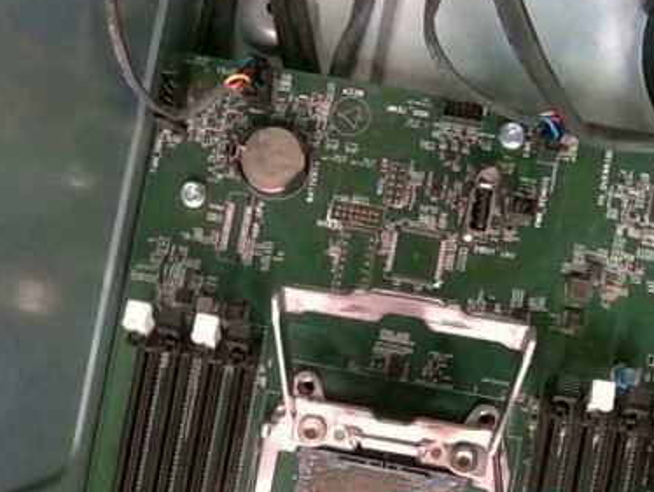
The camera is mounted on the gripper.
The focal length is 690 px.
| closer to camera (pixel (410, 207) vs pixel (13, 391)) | Pixel (13, 391). |
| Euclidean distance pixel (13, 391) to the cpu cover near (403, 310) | 4.2 in. |
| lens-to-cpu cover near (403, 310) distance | 8.1 in. |
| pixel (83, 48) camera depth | 7.5 in. |
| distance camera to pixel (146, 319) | 8.1 in. |
